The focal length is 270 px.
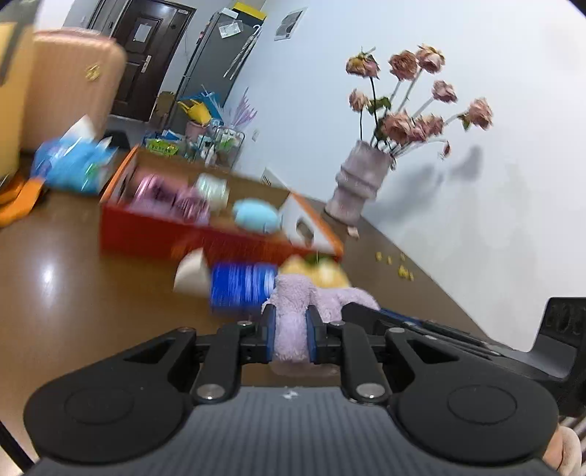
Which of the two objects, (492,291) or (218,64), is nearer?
(492,291)

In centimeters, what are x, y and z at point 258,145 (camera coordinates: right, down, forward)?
(-23.5, -71.3, 185.9)

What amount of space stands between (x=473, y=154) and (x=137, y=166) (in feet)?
2.871

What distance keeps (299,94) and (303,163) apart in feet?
1.717

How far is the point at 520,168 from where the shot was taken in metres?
0.541

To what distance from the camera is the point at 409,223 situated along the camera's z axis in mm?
851

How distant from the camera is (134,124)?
3.464 meters

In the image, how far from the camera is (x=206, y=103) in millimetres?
2354

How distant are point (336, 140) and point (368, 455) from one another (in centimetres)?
130.1

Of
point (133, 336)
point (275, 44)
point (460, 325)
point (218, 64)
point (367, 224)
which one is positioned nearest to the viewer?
point (133, 336)

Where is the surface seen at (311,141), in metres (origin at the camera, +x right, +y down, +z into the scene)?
(0.104, -0.542, 1.367)

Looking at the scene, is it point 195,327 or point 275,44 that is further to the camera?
point 275,44

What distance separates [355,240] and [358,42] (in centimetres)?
114.0

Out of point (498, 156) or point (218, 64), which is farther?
point (218, 64)

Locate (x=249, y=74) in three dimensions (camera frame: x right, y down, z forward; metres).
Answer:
(-0.413, -1.692, 2.310)

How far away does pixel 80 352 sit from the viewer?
6.37 inches

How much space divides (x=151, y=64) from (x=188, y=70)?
181.0cm

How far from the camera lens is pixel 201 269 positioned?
291 millimetres

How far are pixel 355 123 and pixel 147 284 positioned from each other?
1.122 metres

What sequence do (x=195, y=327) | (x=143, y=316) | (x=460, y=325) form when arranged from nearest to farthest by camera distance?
(x=143, y=316), (x=195, y=327), (x=460, y=325)

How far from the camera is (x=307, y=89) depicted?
4.775 ft

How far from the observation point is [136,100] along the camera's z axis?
3.523 m

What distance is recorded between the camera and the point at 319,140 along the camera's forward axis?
1309mm
